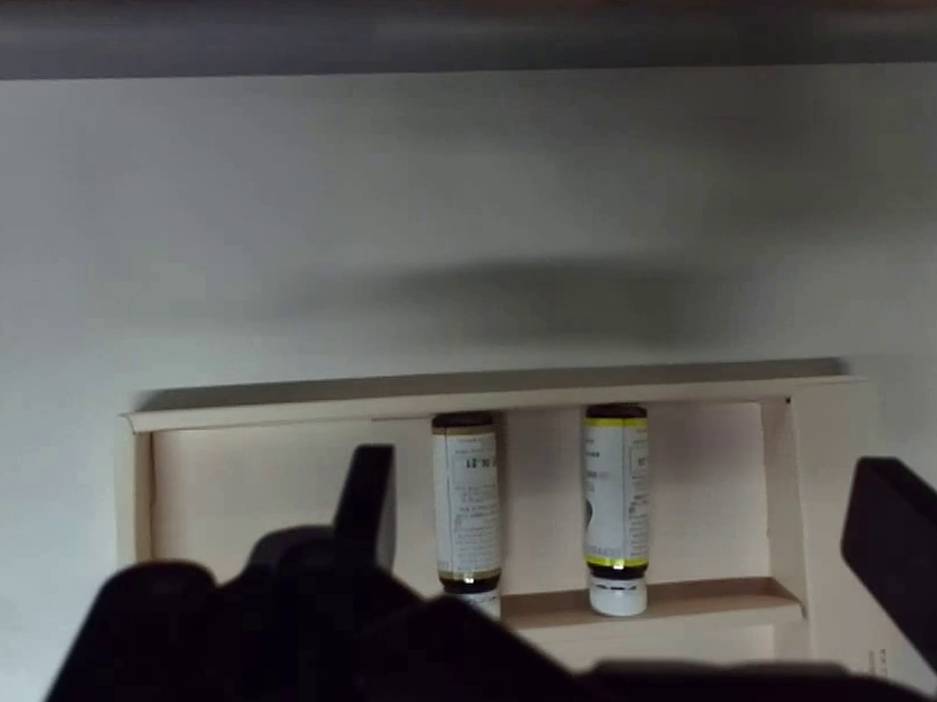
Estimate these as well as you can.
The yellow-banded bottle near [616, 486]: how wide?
24 millimetres.
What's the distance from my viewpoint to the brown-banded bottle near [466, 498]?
308 millimetres.
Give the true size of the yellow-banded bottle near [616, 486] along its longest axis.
81 millimetres.
